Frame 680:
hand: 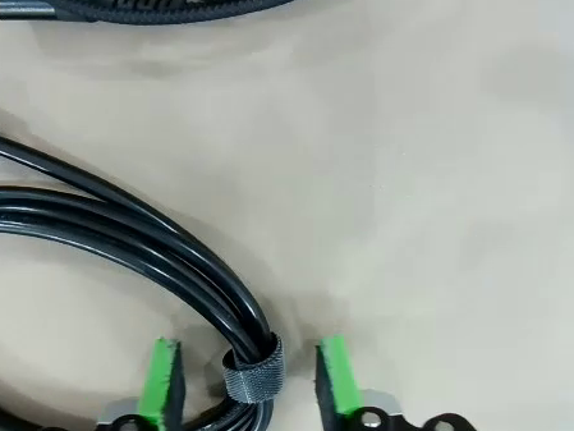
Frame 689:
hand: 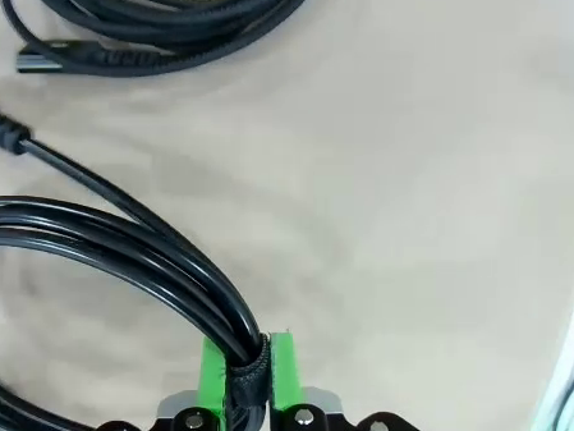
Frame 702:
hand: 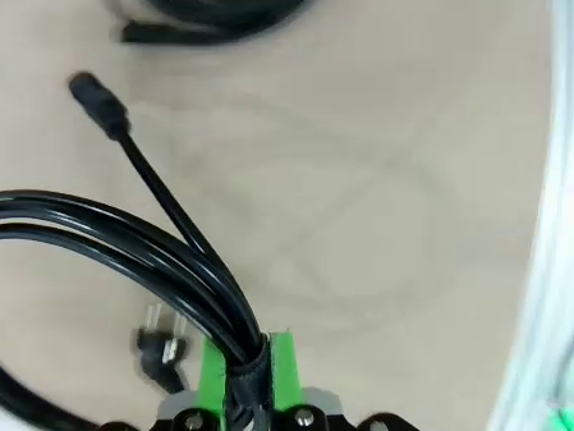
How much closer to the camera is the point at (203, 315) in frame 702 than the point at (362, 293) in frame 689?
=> 0.064 meters.
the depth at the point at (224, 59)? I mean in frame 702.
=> 0.253 meters.
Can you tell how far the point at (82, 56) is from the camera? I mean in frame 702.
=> 0.252 meters.
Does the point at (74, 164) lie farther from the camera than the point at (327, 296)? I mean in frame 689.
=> No.
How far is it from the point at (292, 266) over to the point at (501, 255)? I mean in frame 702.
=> 0.136 meters.
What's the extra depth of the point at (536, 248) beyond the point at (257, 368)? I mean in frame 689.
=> 0.064 meters.
